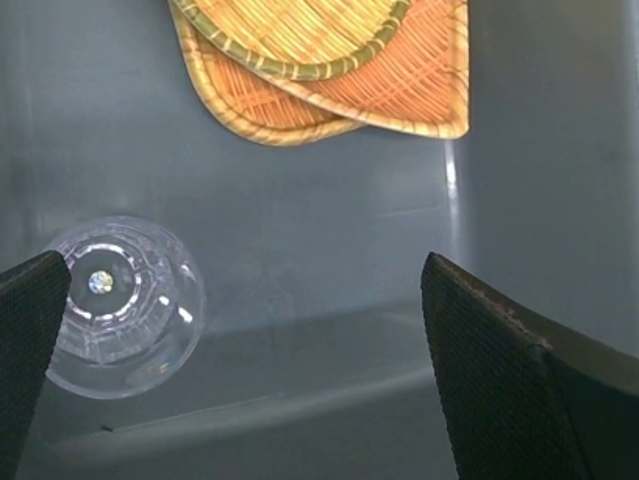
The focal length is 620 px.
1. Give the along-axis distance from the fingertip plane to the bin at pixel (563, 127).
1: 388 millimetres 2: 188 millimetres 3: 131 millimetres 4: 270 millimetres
2: 188 millimetres
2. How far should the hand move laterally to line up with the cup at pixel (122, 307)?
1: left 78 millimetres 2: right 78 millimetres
1: left 78 millimetres
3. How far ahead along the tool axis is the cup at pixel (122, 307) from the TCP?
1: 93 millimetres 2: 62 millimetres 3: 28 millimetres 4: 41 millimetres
1: 93 millimetres
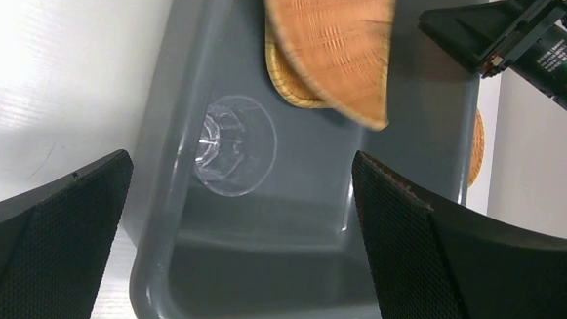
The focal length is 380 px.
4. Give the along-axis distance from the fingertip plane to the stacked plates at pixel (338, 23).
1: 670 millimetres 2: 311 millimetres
2: 311 millimetres
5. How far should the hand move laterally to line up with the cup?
Left 18 millimetres.
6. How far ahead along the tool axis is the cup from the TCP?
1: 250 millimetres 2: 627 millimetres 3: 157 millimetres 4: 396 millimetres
3: 157 millimetres
